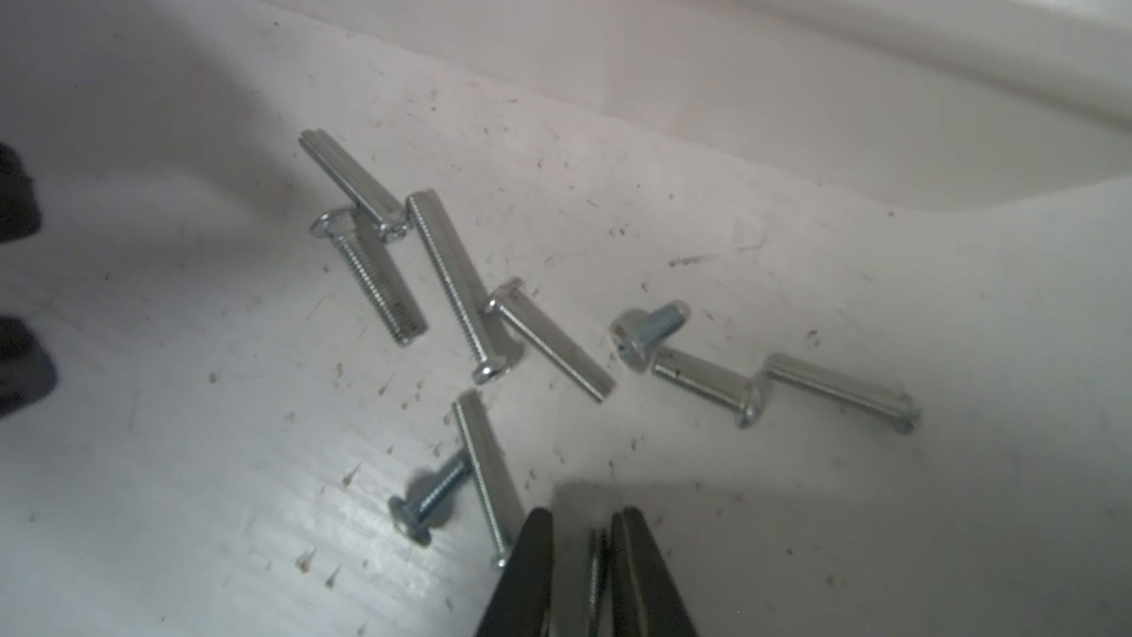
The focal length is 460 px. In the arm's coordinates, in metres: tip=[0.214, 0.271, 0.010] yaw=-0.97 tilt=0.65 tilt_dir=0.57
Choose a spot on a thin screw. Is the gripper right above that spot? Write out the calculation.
Thin screw: pixel (594, 572)
Spot straight below the gripper: (580, 524)
Error right in the picture: about 0.002 m
Error up in the picture: about -0.009 m
Picture right, in the arm's axes = (cos(yaw), sin(yaw)) = (cos(-0.97), sin(-0.97)) = (0.565, -0.825)
Picture up, in the arm's axes = (-sin(yaw), cos(yaw)) = (0.825, 0.565)
Move = error right * picture right + error up * picture up = 0.002 * (0.565, -0.825) + (-0.009) * (0.825, 0.565) = (-0.006, -0.007) m
Target = tip + move = (0.214, 0.271) + (-0.006, -0.007) = (0.208, 0.264) m
Distance to move = sqrt((-0.006)^2 + (-0.007)^2) = 0.009 m
Lined up (within 0.02 m)? 0.009 < 0.02, so yes
